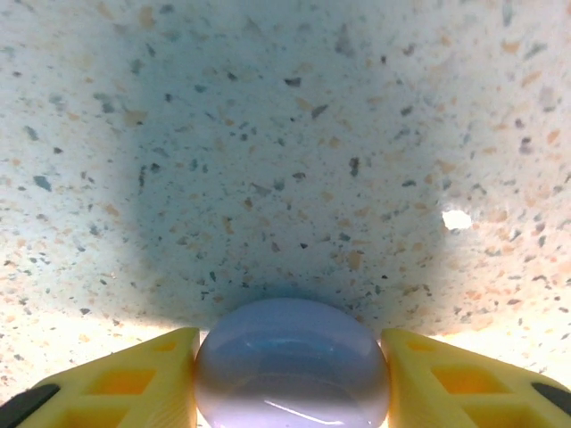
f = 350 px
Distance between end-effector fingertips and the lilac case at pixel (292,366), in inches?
about 0.6 inches

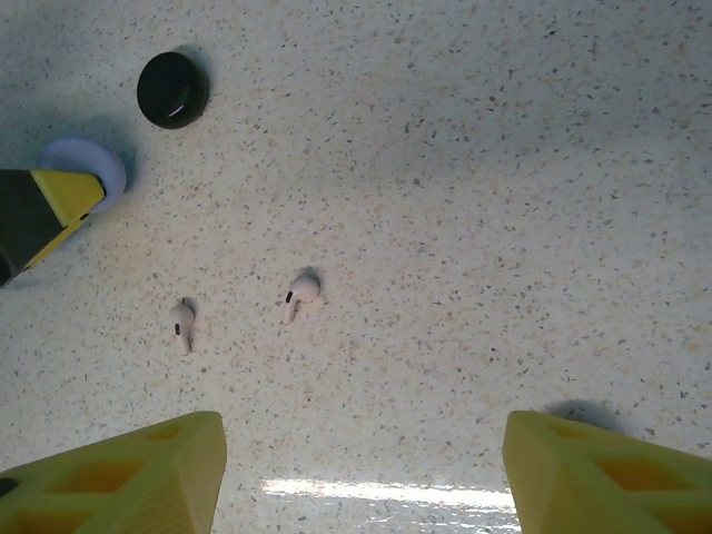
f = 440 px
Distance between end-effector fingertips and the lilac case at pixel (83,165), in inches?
about 11.2 inches

